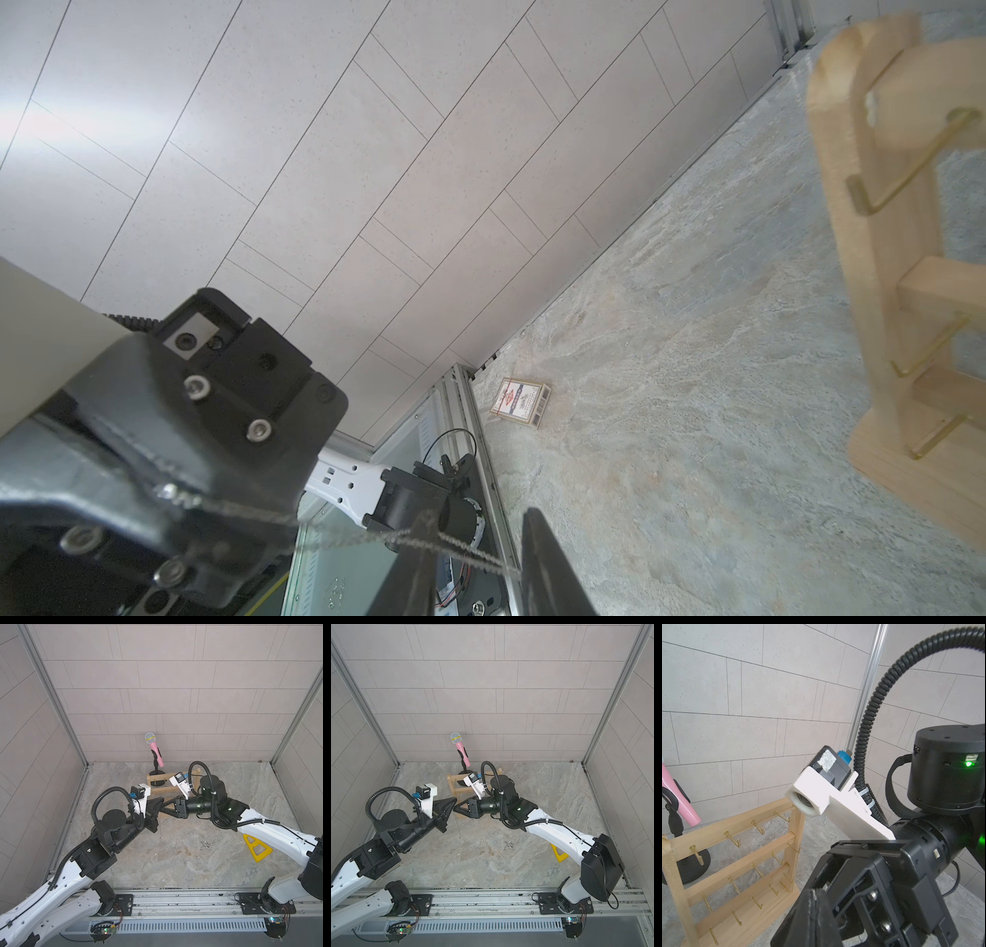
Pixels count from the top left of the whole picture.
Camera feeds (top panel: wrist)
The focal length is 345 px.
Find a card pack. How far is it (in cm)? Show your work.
Location: (520, 401)
Edge pixels: (515, 420), (527, 382)
Apparent size = √((527 - 515)² + (420 - 382)²) = 40 px
Physical size ≈ 5.7 cm
Distance from the camera = focal length × physical size / apparent size = 345 × 5.7 / 40 = 49.2 cm
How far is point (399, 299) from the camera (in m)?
0.645
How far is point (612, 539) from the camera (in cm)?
35.2
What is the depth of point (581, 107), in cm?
54.2
